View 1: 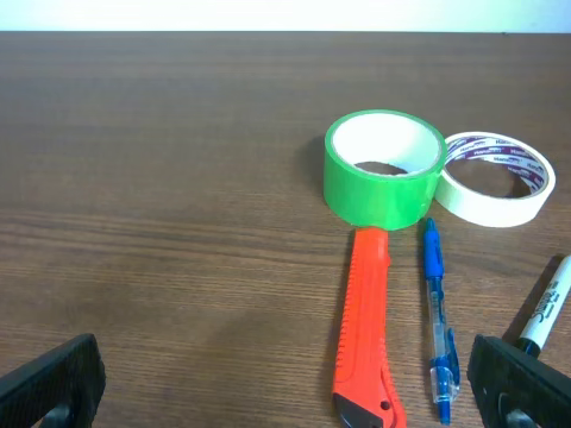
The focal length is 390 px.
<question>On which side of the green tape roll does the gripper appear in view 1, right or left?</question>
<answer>left</answer>
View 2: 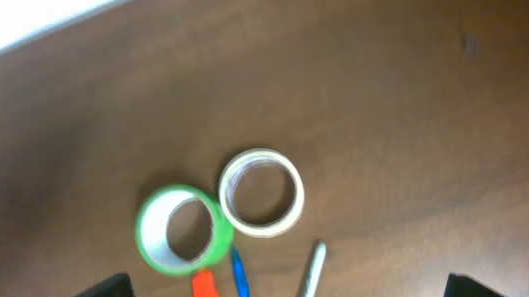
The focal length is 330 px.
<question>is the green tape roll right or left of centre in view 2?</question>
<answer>left</answer>
